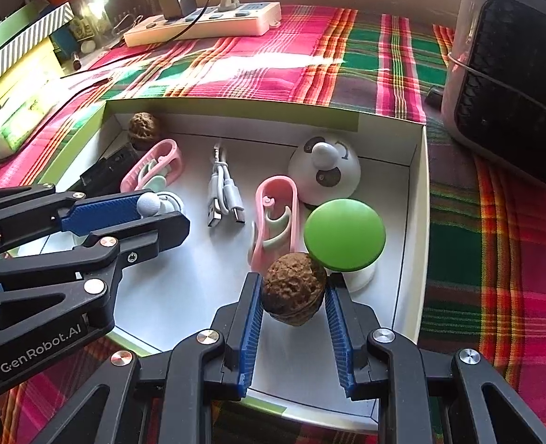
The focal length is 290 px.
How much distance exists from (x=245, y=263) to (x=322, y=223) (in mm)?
50

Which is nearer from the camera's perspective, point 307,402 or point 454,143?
point 307,402

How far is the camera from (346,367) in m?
0.072

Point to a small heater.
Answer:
(532, 73)

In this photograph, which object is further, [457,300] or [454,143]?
[454,143]

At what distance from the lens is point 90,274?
0.293 ft

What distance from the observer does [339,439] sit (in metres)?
0.096

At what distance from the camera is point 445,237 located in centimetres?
13.7

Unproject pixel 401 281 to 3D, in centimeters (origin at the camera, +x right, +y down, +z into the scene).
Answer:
(6.1, 2.9, 12.6)

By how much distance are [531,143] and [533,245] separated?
6.3cm

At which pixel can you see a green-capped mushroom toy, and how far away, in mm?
(343,234), 112 mm

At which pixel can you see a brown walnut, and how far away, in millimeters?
(292, 292), 104 millimeters

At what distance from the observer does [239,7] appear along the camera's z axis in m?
0.315

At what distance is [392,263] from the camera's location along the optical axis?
5.23 inches

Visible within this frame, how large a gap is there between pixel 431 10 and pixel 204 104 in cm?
42.0

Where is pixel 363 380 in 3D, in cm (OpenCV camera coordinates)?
(2.3, 4.3, 6.6)

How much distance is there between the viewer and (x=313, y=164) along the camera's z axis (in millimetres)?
148

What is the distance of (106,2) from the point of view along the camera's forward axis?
36.5 centimetres

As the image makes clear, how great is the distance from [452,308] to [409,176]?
3.18 inches
